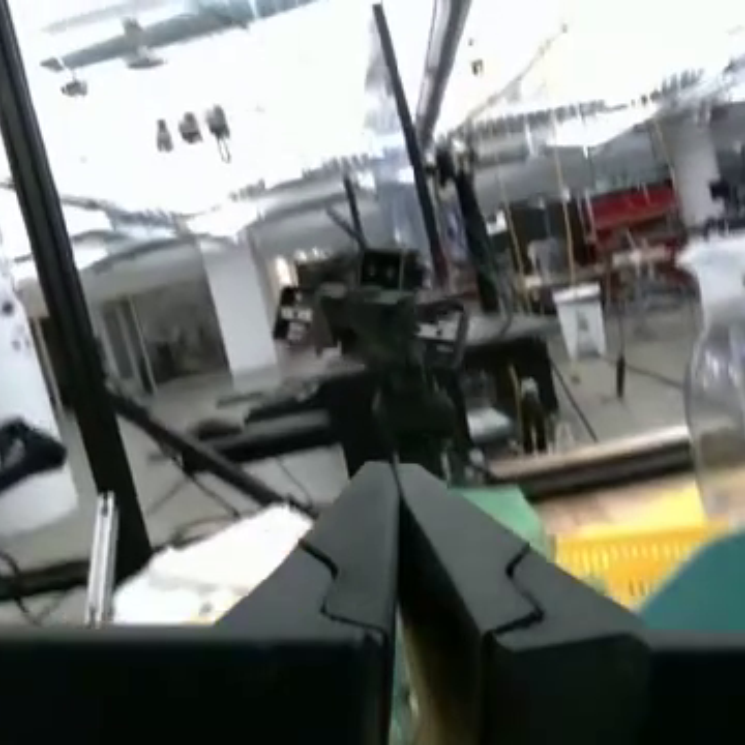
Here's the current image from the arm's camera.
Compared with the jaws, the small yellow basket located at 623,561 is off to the right.
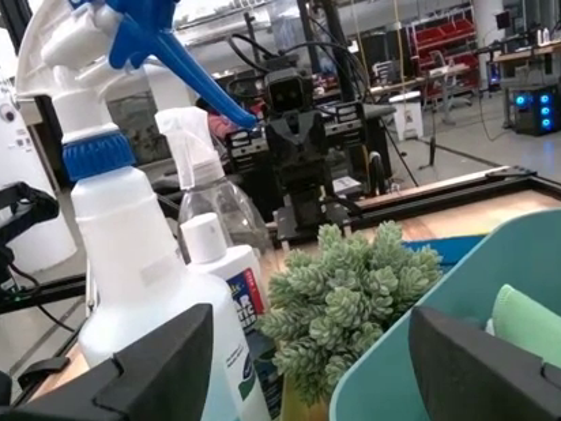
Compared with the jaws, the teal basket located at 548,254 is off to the right.
